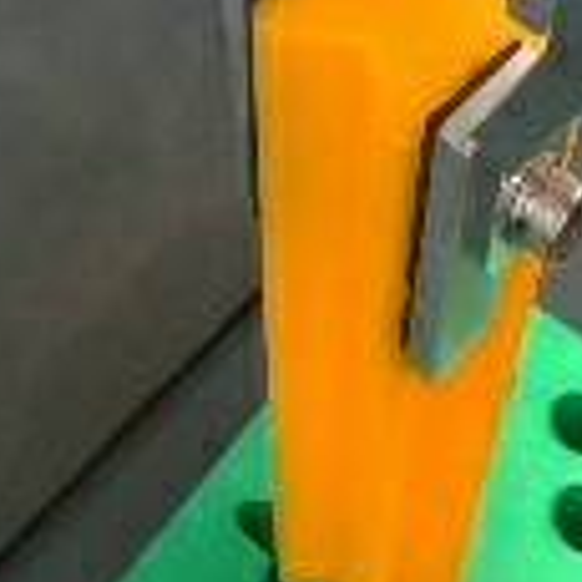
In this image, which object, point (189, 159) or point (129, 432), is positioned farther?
point (189, 159)

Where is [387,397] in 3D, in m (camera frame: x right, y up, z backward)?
(0.019, -0.016, -0.157)

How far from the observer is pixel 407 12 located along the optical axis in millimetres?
131

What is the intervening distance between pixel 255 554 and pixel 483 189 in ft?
0.52

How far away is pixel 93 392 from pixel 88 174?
6.9cm

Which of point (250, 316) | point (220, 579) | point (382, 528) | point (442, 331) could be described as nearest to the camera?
point (442, 331)

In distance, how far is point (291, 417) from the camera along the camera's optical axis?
171mm

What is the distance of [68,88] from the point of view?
34.0 cm

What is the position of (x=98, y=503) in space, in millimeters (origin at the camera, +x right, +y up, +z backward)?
(-80, -67, -326)

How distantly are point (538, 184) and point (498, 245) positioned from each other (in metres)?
0.01

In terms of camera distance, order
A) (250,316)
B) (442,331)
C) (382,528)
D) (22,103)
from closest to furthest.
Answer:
1. (442,331)
2. (382,528)
3. (22,103)
4. (250,316)

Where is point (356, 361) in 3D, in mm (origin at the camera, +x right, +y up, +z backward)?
(13, -11, -155)

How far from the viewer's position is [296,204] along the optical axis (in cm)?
14.1

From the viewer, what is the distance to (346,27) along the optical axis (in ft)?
0.41

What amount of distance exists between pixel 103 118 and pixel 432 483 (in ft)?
0.73

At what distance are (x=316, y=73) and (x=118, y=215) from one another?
0.766ft

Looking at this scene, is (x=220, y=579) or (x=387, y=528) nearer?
(x=387, y=528)

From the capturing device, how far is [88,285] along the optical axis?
1.104 feet

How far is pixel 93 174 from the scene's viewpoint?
1.122ft

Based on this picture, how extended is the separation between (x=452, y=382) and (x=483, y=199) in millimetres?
46

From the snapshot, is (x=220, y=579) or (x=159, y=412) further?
(x=159, y=412)

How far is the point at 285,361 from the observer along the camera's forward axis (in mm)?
163

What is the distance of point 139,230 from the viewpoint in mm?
351
